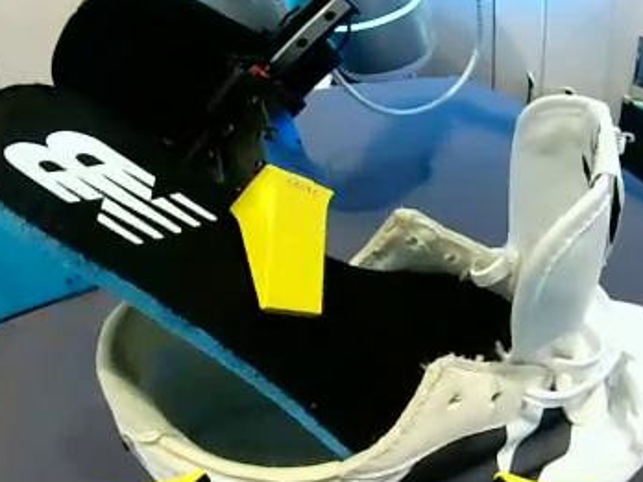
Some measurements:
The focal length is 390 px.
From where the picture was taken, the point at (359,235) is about 13.8 inches away.
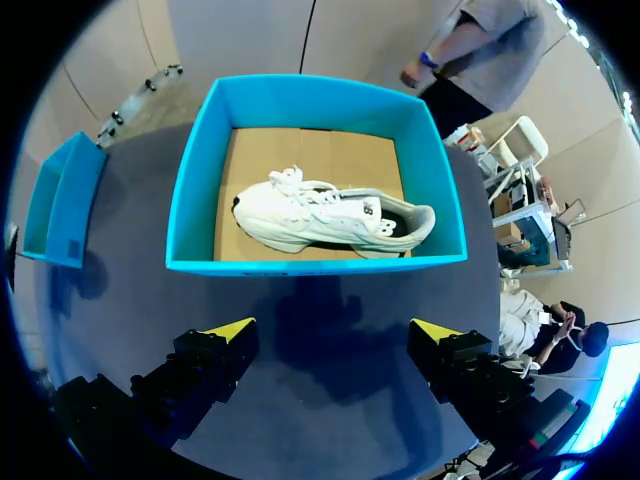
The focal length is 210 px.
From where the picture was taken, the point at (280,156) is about 14.3 inches away.
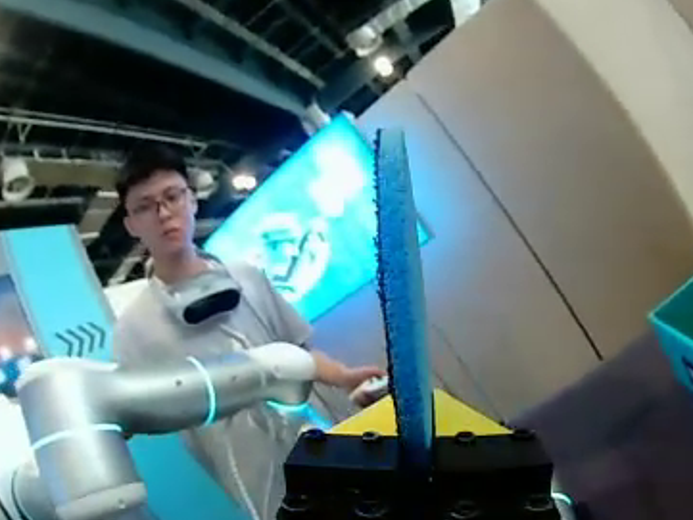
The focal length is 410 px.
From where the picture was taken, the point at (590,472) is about 18.0 inches away.
